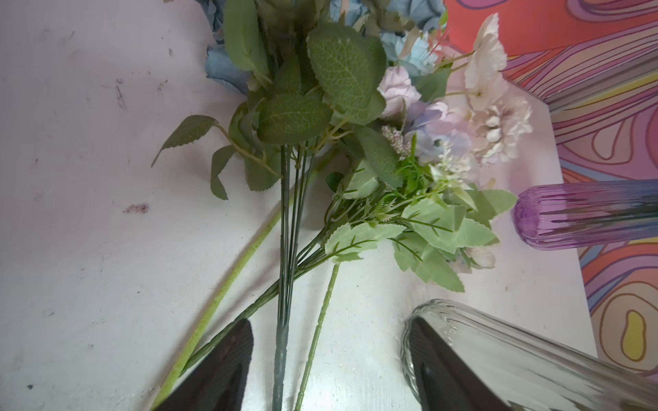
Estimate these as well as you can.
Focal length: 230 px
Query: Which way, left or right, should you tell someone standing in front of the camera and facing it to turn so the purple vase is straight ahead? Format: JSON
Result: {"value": "left"}
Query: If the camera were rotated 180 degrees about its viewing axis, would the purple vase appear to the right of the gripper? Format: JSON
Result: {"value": "no"}
